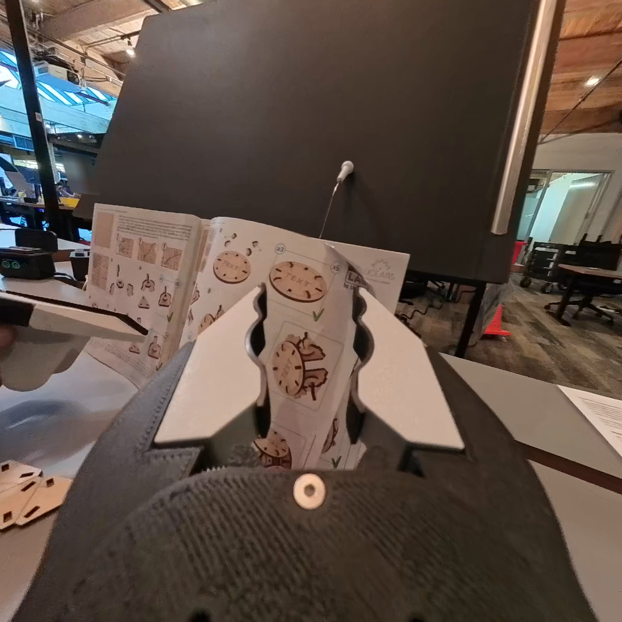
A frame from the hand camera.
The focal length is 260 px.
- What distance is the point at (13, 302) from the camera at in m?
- 0.156 meters
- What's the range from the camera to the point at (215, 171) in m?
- 0.268 meters
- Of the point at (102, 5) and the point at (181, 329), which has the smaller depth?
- the point at (181, 329)
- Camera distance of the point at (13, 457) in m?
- 0.174 meters
